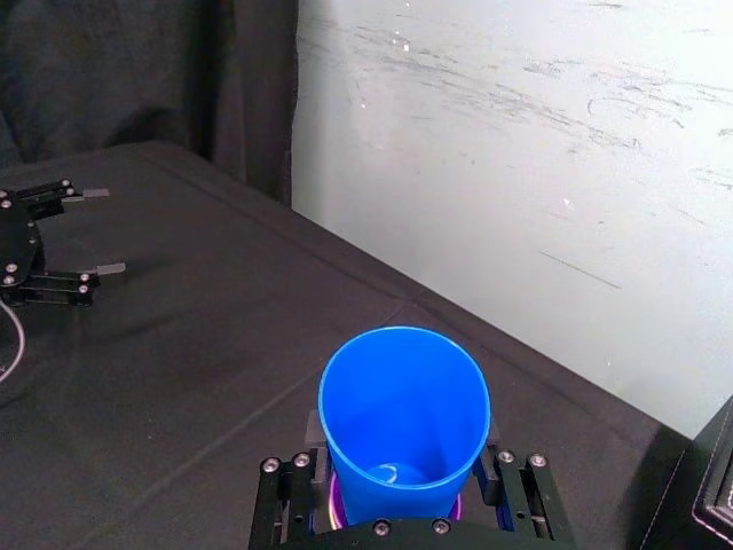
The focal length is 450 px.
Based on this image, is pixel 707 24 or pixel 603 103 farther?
pixel 603 103

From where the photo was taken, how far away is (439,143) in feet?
2.393

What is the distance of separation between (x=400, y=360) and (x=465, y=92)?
1.928ft

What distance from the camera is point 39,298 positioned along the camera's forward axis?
30.9 centimetres

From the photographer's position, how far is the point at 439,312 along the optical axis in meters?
0.472

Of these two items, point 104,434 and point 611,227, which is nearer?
point 104,434

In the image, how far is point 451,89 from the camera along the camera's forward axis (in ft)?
2.225

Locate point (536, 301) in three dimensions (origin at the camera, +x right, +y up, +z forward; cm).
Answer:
(26.2, -3.1, 71.3)

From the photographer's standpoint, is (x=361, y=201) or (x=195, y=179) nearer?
(x=195, y=179)

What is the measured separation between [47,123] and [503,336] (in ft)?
2.419

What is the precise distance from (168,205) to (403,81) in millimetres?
415

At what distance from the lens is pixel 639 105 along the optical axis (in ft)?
1.696

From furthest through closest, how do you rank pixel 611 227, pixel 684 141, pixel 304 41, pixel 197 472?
pixel 304 41
pixel 611 227
pixel 684 141
pixel 197 472

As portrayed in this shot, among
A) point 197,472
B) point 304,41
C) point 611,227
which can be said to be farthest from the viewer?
point 304,41

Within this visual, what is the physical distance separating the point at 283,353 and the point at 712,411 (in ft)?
1.865

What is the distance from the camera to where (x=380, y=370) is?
18.2 cm

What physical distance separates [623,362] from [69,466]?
66.8cm

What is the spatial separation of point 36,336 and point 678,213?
69.1cm

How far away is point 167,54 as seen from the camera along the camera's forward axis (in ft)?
2.270

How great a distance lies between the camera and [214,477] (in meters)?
0.312

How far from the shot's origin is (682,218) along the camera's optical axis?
529mm

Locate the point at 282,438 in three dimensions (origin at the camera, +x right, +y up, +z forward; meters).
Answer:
(-0.067, -0.118, 0.341)

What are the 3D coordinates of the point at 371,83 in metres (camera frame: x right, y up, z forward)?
(0.001, 0.346, 0.779)
